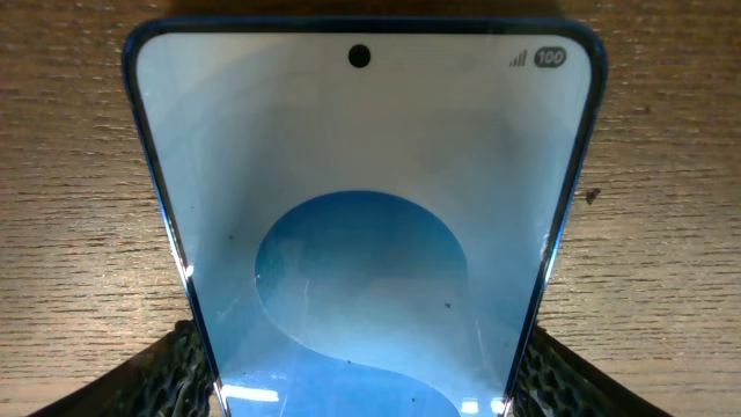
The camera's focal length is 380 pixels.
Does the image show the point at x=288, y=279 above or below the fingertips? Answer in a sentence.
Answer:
In the image, the point at x=288, y=279 is above the fingertips.
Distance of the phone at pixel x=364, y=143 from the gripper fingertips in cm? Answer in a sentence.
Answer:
Distance is 5.6 centimetres.
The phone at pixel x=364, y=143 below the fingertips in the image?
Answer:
No.
